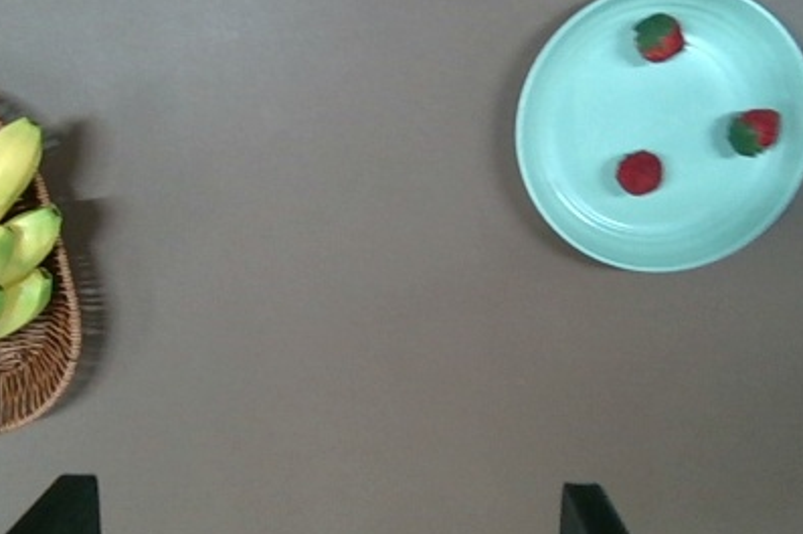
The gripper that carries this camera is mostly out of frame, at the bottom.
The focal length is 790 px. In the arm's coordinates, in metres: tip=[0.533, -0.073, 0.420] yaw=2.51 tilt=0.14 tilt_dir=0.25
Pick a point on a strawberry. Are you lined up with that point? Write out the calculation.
Strawberry: at (660, 39)
Spot straight below the gripper: (418, 202)
Offset right in the image ≈ 0.162 m
Offset up in the image ≈ 0.114 m
Image right, in the arm's axes = (cos(yaw), sin(yaw)) = (cos(2.51), sin(2.51)) = (-0.807, 0.590)
Image up, in the arm's axes = (-sin(yaw), cos(yaw)) = (-0.590, -0.807)
Move = offset right × image right + offset up × image up = 0.162 × (-0.807, 0.590) + 0.114 × (-0.590, -0.807) = (-0.198, 0.004) m
Goal = tip + move = (0.533, -0.073) + (-0.198, 0.004) = (0.335, -0.069) m
Length of the move = √((-0.198)² + 0.004²) = 0.198 m
Lined up (within 0.02 m)? 0.198 ≥ 0.02, so no
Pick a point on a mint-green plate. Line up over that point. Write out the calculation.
Mint-green plate: at (597, 106)
Spot straight below the gripper: (418, 202)
Offset right in the image ≈ 0.127 m
Offset up in the image ≈ 0.070 m
Image right, in the arm's axes = (cos(yaw), sin(yaw)) = (cos(2.51), sin(2.51)) = (-0.807, 0.590)
Image up, in the arm's axes = (-sin(yaw), cos(yaw)) = (-0.590, -0.807)
Move = offset right × image right + offset up × image up = 0.127 × (-0.807, 0.590) + 0.070 × (-0.590, -0.807) = (-0.144, 0.018) m
Goal = tip + move = (0.533, -0.073) + (-0.144, 0.018) = (0.389, -0.055) m
Length of the move = √((-0.144)² + 0.018²) = 0.145 m
Lined up to begin with (within 0.02 m)? 0.145 ≥ 0.02, so no
